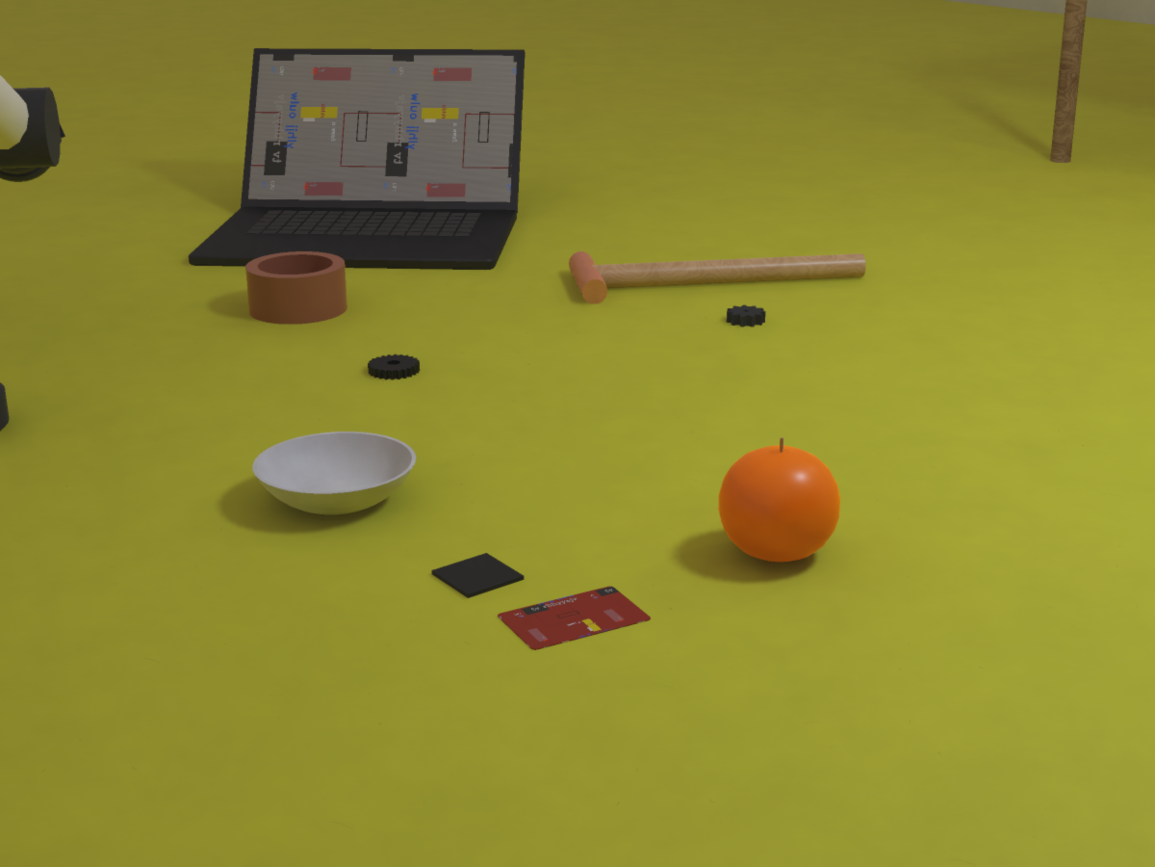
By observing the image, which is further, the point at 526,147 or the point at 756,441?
the point at 526,147

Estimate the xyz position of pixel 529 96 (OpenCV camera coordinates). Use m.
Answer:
(-0.082, -0.578, 2.842)

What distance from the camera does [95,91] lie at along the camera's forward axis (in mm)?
2916

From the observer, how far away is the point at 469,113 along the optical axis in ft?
6.798

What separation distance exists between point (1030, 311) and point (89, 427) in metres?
0.923

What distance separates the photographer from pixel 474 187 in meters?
2.051

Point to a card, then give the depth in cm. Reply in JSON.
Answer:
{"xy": [573, 617], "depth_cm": 106.8}

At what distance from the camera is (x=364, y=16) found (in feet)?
12.567

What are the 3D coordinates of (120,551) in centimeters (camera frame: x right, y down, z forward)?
(-32.2, 8.3, 116.7)

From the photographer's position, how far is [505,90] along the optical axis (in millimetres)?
2075

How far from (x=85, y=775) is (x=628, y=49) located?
2.641 meters

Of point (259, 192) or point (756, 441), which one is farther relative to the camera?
point (259, 192)

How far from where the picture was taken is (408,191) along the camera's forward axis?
205.6 centimetres

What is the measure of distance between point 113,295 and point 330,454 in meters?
0.578

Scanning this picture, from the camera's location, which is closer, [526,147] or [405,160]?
[405,160]

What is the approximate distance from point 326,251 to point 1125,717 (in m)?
1.151

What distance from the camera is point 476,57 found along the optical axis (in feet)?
6.848

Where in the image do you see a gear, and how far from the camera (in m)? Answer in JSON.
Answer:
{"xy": [745, 316], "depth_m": 1.635}

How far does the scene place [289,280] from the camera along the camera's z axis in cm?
163.8
